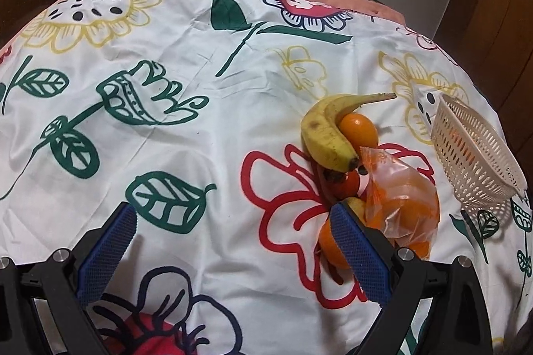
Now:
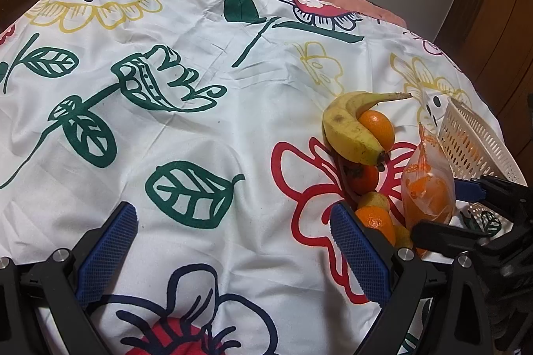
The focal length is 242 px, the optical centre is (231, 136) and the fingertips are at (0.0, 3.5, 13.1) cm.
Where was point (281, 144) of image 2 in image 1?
[253, 154]
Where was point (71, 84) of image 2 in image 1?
[62, 104]
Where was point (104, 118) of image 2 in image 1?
[88, 134]
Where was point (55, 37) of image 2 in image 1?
[47, 58]
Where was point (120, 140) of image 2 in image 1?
[103, 153]
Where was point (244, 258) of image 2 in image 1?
[213, 262]
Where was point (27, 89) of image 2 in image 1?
[23, 110]
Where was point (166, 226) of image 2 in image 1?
[143, 229]
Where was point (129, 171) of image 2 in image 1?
[111, 180]
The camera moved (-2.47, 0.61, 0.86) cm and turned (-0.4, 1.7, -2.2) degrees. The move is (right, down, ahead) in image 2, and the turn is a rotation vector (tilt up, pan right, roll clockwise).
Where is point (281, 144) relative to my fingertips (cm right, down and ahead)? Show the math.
In image 1: (253, 154)
Lens distortion: small
With the camera's turn undone = (253, 154) rotated by (0.4, -1.7, 2.2) degrees = (245, 153)
Shift in x = 245 - 281 = -36 px
Pixels from centre = 245 - 231 = 14 px
Depth = (focal length * move right - pixels from centre * move ahead) / shift = (242 * (-2.47) - 14 * 0.86) / (-36) = (-597.74 - 12.04) / (-36) = -609.78 / (-36) = 16.9 cm
Right of the camera = (x - centre x) * depth / focal length = (281 - 231) * 16.9 / 242 = 3.5 cm
Down from the camera = (y - centre y) * depth / focal length = (144 - 136) * 16.9 / 242 = 0.6 cm
Offset = (right, down, depth) - fingertips = (3.5, 0.6, 16.9) - (0.0, 3.5, 13.1) = (3.5, -2.9, 3.8) cm
Between the fingers? no
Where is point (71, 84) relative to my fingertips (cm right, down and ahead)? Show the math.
In image 1: (62, 104)
Lens distortion: too large to triangulate
Depth by eye ≈ 15.6 cm
Right of the camera ≈ -12.5 cm
Down from the camera ≈ -4.1 cm
Offset = (right, down, depth) - fingertips = (-12.5, -4.1, 15.6) - (0.0, 3.5, 13.1) = (-12.5, -7.6, 2.5) cm
Between the fingers? no
